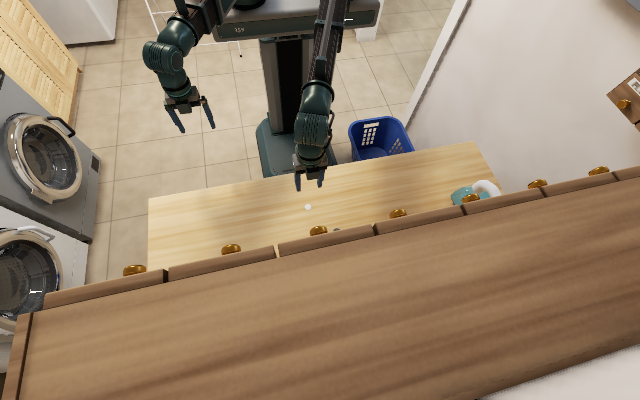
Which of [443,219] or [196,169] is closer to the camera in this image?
[443,219]

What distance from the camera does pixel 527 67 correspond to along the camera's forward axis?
113.1 cm

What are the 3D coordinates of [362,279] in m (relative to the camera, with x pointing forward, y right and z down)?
(0.267, 0.040, 0.075)

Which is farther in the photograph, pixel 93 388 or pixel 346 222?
pixel 346 222

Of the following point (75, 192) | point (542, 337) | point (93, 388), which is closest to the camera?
point (93, 388)

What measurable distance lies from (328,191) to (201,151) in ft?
4.727

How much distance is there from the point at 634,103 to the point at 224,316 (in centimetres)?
103.7

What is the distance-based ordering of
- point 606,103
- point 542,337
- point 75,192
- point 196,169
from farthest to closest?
1. point 196,169
2. point 75,192
3. point 606,103
4. point 542,337

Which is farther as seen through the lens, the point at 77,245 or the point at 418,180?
the point at 77,245

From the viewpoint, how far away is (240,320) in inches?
9.67

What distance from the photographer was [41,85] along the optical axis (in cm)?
183.1

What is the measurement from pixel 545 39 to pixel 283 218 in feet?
3.809

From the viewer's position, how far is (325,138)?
1.903 ft

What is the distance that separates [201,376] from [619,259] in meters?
0.417

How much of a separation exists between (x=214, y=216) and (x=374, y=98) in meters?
1.914

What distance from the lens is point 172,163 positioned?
2001 millimetres

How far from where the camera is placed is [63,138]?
1.576 m

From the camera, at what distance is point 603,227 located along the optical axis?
0.306 metres

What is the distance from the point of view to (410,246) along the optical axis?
0.284m

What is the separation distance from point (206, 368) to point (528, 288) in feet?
0.987

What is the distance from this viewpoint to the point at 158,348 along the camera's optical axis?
23.3cm

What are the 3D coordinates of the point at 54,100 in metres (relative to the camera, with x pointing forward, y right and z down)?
(1.919, -1.804, -0.676)

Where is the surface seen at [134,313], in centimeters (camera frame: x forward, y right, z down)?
(24.3, -16.0, 9.8)
